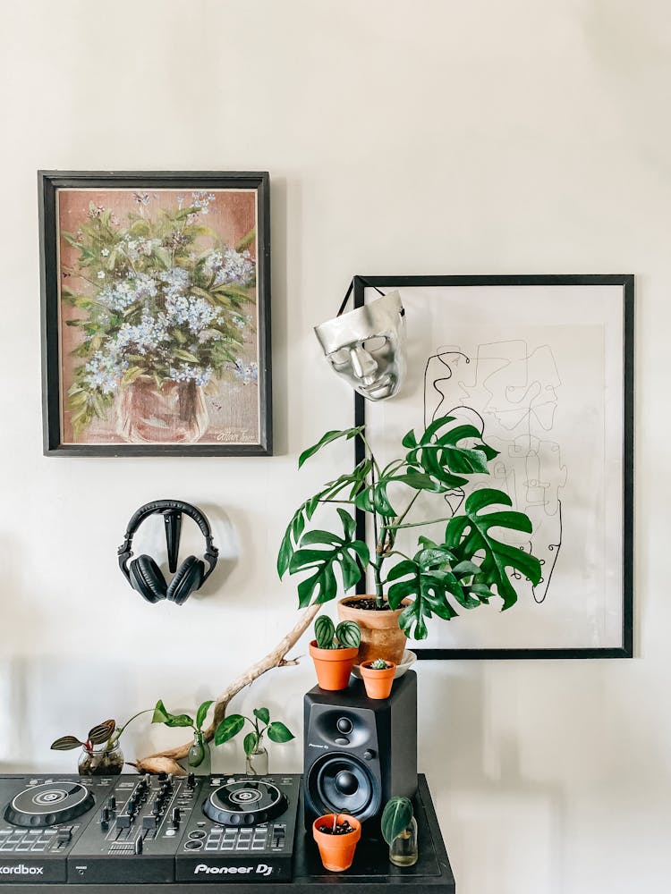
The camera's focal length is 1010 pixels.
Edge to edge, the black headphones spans 0.2 m.
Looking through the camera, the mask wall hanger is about 1.9 m away.
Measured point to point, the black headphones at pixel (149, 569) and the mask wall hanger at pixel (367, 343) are 0.6 m apart.
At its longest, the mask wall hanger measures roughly 0.2 m.
